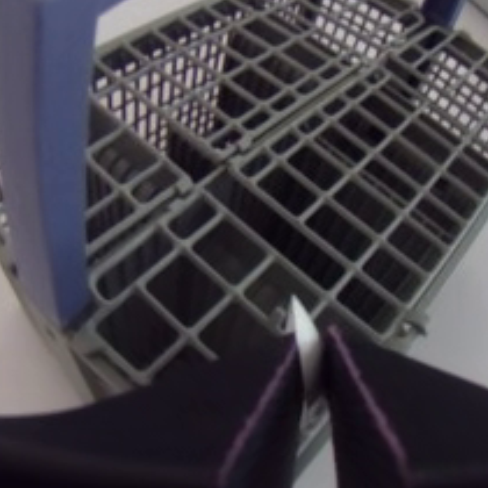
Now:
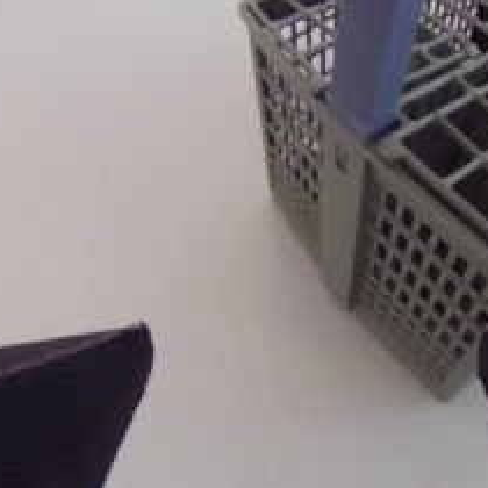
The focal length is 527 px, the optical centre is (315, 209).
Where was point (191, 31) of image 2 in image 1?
out of view
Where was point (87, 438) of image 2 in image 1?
on the gripper
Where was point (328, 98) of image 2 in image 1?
[21, 276]
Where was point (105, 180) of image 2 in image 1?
out of view
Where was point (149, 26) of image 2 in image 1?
out of view
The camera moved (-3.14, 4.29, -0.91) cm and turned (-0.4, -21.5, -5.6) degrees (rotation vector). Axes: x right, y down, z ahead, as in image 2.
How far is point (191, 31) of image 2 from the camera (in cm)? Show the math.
Same point in image 1: out of view, so can't triangulate
Estimated depth ≈ 36.3 cm
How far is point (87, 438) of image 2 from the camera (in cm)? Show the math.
Same point in image 1: it moves with the camera, so can't triangulate
Estimated depth ≈ 7.5 cm
